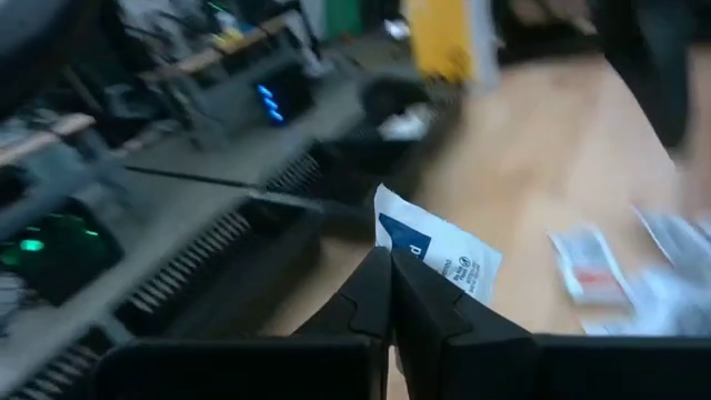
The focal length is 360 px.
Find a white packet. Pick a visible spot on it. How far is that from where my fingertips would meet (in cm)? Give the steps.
Where the fingertips would meet: at (391, 266), depth ≈ 11.0 cm
White packet: at (411, 229), depth ≈ 11.0 cm
Forward = object depth - fingertip depth = 11.0 - 11.0 = 0.0 cm
Right of the fingertips ≈ 0.6 cm
Down from the fingertips ≈ -1.1 cm
Distance = sqrt(forward^2 + right^2 + down^2) = sqrt(0.0^2 + 0.6^2 + (-1.1)^2) = 1.3 cm
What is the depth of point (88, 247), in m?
2.107
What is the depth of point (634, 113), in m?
0.349
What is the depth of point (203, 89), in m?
3.265
